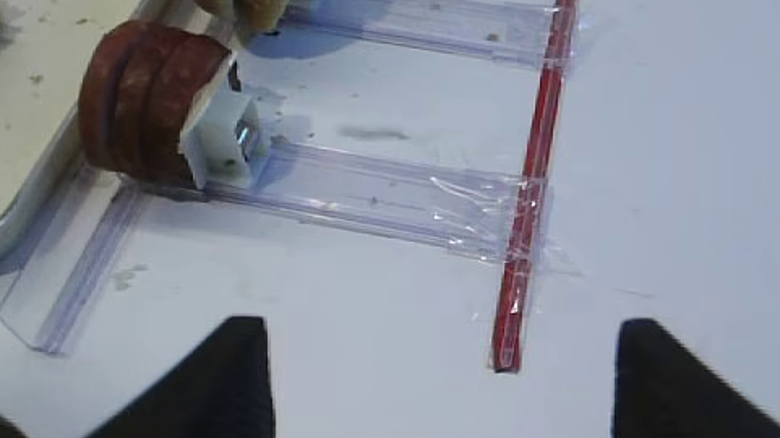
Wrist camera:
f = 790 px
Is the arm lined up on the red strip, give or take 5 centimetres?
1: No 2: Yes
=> 1
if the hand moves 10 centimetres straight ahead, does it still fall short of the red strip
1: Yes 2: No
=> 1
